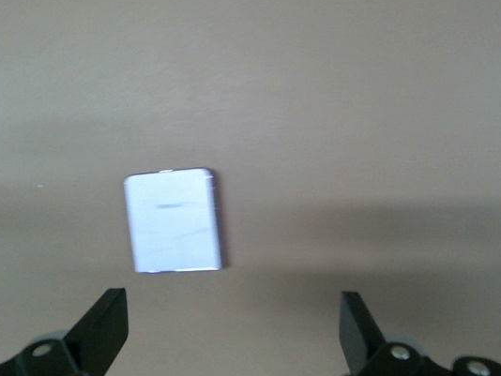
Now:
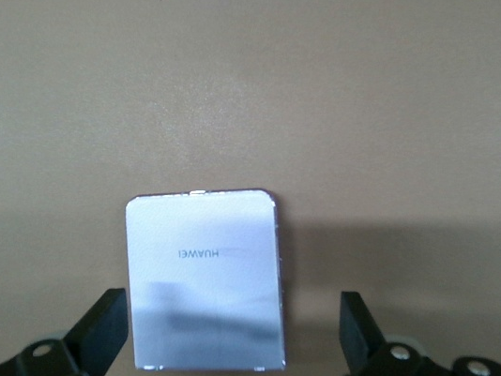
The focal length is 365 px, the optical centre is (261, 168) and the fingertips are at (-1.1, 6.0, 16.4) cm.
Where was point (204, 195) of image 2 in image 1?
[171, 173]
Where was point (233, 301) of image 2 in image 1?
[188, 232]
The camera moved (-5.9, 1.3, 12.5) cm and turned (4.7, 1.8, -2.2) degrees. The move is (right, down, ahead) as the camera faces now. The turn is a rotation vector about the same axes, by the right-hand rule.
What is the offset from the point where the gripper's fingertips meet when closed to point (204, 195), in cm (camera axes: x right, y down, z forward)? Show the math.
Same point in image 1: (171, 173)
Lens distortion: small
With the camera's turn undone = (171, 173) rotated by (-4.7, -1.8, 2.2) degrees = (158, 199)
Disparity in x = 158 - 204 = -46 px
Pixels from centre = 158 - 261 = -103 px
Depth = (focal length * move right - pixels from centre * move ahead) / disparity = (365 * (-5.9) - (-103) * 12.5) / (-46) = (-2153.5 - (-1287.5)) / (-46) = -866 / (-46) = 18.8 cm
Right of the camera = (x - centre x) * depth / focal length = (204 - 261) * 18.8 / 365 = -2.9 cm
Down from the camera = (y - centre y) * depth / focal length = (195 - 168) * 18.8 / 365 = 1.4 cm
From the fingertips = (right, down, depth) - fingertips = (-2.9, 1.4, 18.8) - (-1.1, 6.0, 16.4) = (-1.8, -4.6, 2.4) cm
Would closing now pinch that exact spot? no
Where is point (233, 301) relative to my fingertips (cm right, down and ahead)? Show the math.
Same point in image 1: (188, 232)
Lens distortion: small
With the camera's turn undone = (188, 232) rotated by (-4.7, -1.8, 2.2) degrees = (172, 261)
Disparity in x = 172 - 233 = -61 px
Pixels from centre = 172 - 261 = -89 px
Depth = (focal length * move right - pixels from centre * move ahead) / disparity = (365 * (-5.9) - (-89) * 12.5) / (-61) = (-2153.5 - (-1112.5)) / (-61) = -1041 / (-61) = 17.1 cm
Right of the camera = (x - centre x) * depth / focal length = (233 - 261) * 17.1 / 365 = -1.3 cm
Down from the camera = (y - centre y) * depth / focal length = (301 - 168) * 17.1 / 365 = 6.2 cm
From the fingertips = (right, down, depth) - fingertips = (-1.3, 6.2, 17.1) - (-1.1, 6.0, 16.4) = (-0.2, 0.2, 0.7) cm
Would closing now pinch that exact spot? maybe
